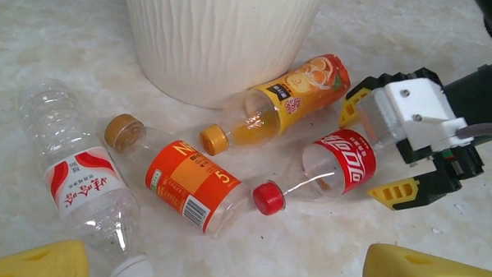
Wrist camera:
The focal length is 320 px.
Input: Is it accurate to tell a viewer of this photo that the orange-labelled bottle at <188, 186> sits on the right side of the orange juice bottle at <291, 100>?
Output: no
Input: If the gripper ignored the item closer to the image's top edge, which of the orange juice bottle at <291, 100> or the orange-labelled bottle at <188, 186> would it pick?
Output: the orange-labelled bottle
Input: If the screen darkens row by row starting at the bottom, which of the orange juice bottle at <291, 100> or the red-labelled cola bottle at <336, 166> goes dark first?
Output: the red-labelled cola bottle
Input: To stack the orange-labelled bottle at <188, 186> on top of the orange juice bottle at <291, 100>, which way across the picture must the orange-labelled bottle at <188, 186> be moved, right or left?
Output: right
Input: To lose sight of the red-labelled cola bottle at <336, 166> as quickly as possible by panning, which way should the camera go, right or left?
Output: left
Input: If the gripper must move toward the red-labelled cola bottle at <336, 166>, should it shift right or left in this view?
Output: right
